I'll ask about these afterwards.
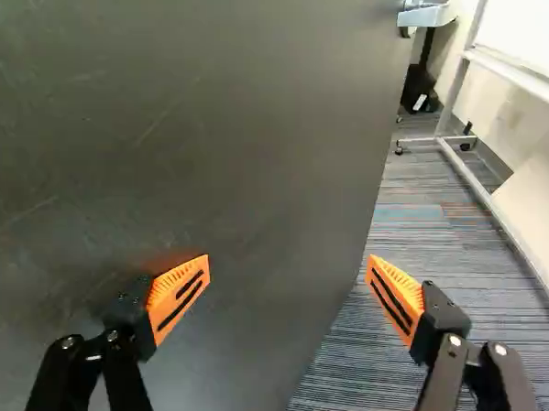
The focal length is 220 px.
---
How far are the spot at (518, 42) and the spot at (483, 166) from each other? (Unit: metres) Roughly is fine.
0.83 m
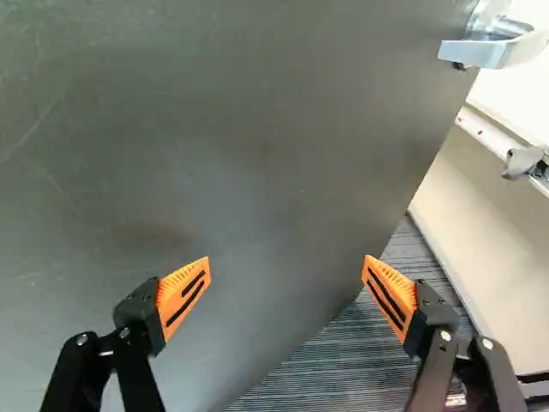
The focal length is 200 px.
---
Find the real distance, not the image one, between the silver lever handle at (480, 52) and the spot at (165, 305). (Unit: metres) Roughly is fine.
0.34 m
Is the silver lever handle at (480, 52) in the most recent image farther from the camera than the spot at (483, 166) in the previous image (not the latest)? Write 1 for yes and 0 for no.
0
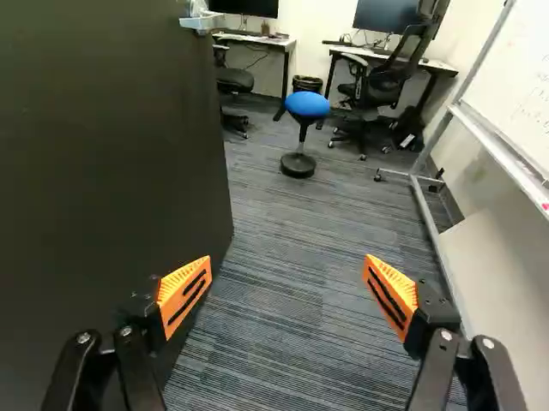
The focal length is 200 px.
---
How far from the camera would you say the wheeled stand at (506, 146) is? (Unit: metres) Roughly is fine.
0.87 m
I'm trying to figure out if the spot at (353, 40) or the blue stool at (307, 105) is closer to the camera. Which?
the blue stool at (307, 105)
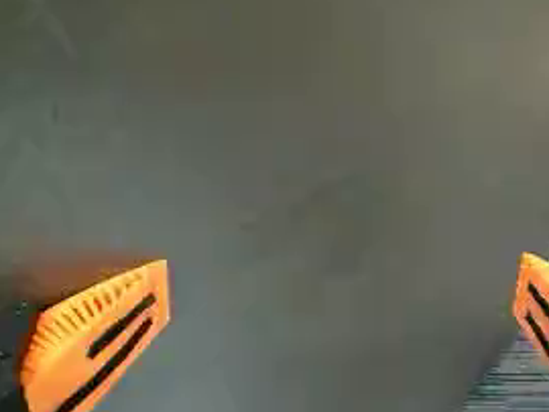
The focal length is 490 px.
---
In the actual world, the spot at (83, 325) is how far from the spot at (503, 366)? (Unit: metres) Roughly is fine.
0.99 m
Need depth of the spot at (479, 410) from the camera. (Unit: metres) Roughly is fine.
0.92 m
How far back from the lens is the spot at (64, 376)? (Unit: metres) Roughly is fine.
0.14 m
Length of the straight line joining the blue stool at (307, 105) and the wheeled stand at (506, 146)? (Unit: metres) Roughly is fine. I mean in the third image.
1.04 m
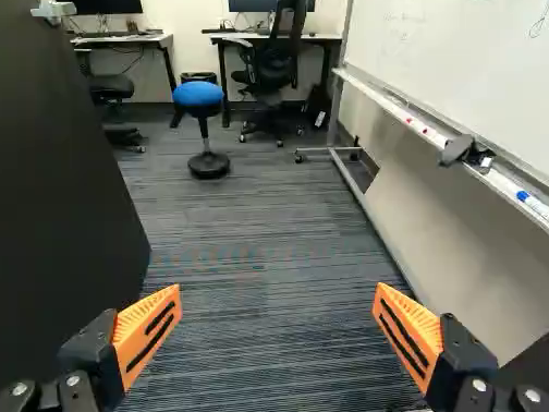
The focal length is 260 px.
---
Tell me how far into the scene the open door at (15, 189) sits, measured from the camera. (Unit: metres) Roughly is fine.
0.51 m
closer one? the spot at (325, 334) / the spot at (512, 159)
the spot at (512, 159)
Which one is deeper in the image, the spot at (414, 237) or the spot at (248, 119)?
the spot at (248, 119)
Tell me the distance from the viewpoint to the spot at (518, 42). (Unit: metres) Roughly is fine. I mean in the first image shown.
0.90 m
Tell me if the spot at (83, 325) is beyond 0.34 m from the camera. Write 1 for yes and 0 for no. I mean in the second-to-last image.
0
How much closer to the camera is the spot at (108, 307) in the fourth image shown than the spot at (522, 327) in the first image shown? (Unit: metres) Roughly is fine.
0.62 m
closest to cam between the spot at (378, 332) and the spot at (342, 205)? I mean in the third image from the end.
the spot at (378, 332)
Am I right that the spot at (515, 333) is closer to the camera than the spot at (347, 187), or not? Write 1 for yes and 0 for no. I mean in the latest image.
1
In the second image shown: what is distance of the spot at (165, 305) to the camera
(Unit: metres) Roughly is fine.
0.12 m
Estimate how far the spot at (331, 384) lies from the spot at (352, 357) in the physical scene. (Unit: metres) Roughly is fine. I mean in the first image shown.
0.13 m
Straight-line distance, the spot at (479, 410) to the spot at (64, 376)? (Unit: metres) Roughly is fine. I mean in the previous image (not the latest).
0.96 m
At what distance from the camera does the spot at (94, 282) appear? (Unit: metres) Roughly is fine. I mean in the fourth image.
0.16 m
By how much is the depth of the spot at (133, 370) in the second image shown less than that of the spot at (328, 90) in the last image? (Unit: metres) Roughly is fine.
2.98 m
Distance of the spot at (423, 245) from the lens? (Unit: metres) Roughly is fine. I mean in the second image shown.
1.16 m
